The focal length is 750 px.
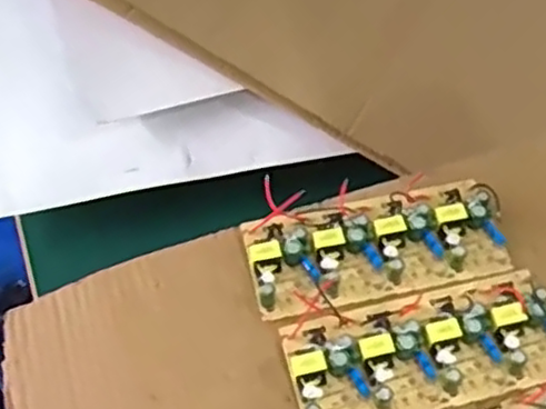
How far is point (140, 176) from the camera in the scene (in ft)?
2.091

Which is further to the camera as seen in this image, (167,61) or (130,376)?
(167,61)

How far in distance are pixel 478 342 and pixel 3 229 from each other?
0.948 metres

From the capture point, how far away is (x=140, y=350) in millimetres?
395

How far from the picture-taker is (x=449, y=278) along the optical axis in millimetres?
407

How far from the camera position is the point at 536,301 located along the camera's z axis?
15.15 inches

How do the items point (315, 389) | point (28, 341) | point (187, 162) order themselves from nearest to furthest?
1. point (315, 389)
2. point (28, 341)
3. point (187, 162)

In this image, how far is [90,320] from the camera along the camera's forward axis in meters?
0.409

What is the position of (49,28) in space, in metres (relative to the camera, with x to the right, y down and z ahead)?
(-0.198, -0.156, 0.664)

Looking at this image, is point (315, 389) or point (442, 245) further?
point (442, 245)

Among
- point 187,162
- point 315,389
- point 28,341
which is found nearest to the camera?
point 315,389

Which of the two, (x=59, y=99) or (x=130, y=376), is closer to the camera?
(x=130, y=376)

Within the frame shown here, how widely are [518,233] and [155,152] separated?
0.328m

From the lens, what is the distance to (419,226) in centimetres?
41.3

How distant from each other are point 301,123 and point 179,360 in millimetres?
307

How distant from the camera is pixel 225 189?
2.168ft

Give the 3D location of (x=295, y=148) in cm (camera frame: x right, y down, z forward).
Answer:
(1.9, -4.8, 64.2)

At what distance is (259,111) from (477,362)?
1.079ft

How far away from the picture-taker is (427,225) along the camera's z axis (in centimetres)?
41.5

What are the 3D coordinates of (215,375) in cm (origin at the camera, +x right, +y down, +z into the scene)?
(-2.9, 8.6, 38.1)

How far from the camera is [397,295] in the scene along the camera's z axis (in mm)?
402

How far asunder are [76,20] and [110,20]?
32 mm

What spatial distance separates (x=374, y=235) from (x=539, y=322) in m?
0.096
